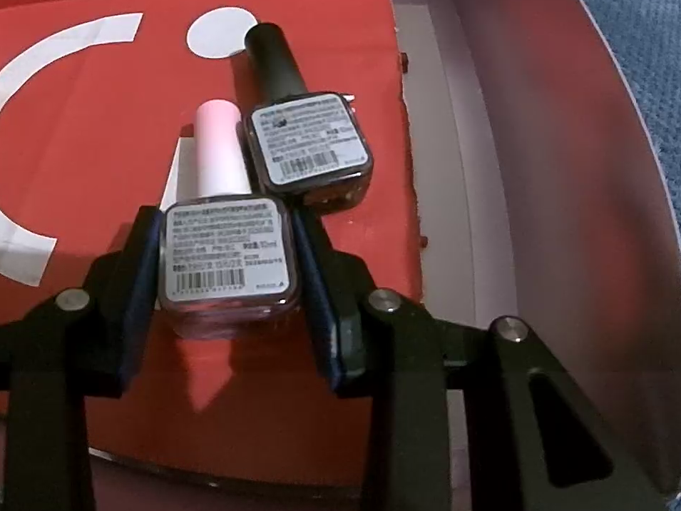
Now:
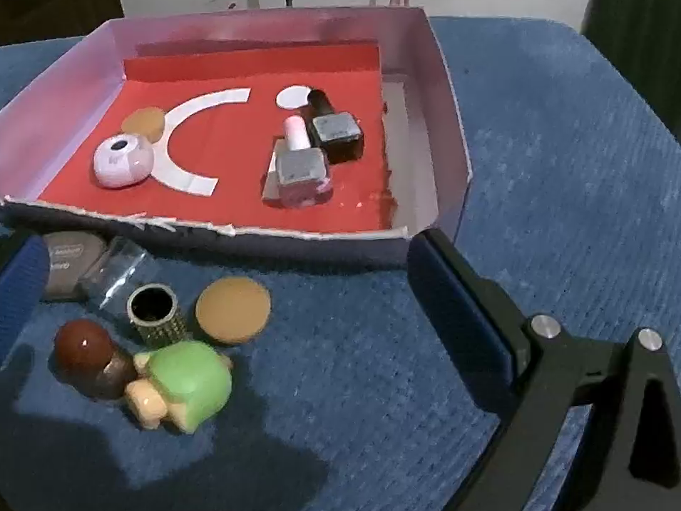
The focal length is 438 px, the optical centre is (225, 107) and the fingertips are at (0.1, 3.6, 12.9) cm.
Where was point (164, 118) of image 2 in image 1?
out of view
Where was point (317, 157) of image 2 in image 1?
[265, 225]
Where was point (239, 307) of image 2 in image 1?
out of view
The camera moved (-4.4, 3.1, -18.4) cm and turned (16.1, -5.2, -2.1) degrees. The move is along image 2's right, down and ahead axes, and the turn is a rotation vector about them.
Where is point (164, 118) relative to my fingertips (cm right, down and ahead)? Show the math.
Match in image 1: out of view, so can't triangulate
Estimated depth ≈ 36.5 cm
Right of the camera = (x − centre x) × depth / focal length = (164 − 225) × 36.5 / 438 = -5.1 cm
Down from the camera = (y − centre y) × depth / focal length = (118 − 107) × 36.5 / 438 = 0.9 cm
From the fingertips = (right, down, depth) − fingertips = (-5.1, 0.9, 36.5) − (0.1, 3.6, 12.9) = (-5.2, -2.7, 23.6) cm
If I closed now, would that point be between the fingertips? no
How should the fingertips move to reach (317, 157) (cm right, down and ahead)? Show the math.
Match in image 1: (265, 225)
Lens distortion: small
Without the rotation = (265, 225) rotated by (-16.1, 5.2, 2.1) degrees = (306, 377)
Shift in y = 377 − 157 = 220 px
Pixels from centre = 377 − 107 = 270 px
Depth = (focal length × move down − pixels from centre × move ahead) / shift = (438 × 3.1 − 270 × (-18.4)) / 220 = (1357.8 − (-4968)) / 220 = 6325.8 / 220 = 28.8 cm
Right of the camera ≈ 6.2 cm
Down from the camera ≈ 3.3 cm
From the fingertips = (right, down, depth) − fingertips = (6.2, 3.3, 28.8) − (0.1, 3.6, 12.9) = (6.1, -0.3, 15.9) cm
If I closed now, would that point be between the fingertips? no
